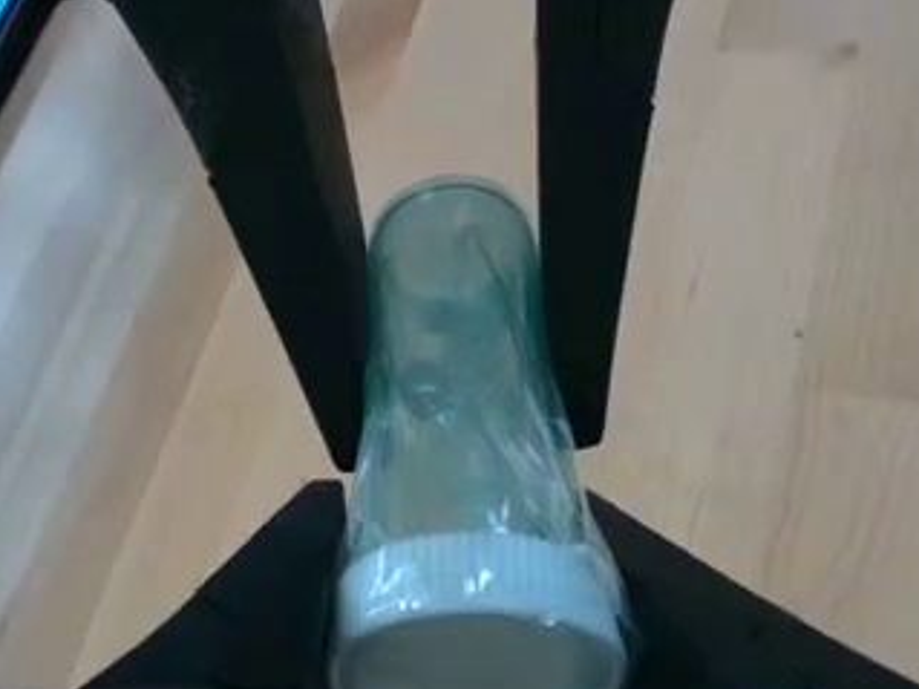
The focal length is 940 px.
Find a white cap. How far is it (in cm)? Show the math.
Position in the image: (476, 627)
Edges: (335, 642), (623, 642)
Apparent span = 623 - 335 = 288 px
Actual span ≈ 2.4 cm
Distance = focal length × actual span / apparent span = 940 × 2.4 / 288 = 7.8 cm
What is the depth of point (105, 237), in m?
0.473
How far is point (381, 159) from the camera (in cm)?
40.3
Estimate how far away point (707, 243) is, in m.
0.314
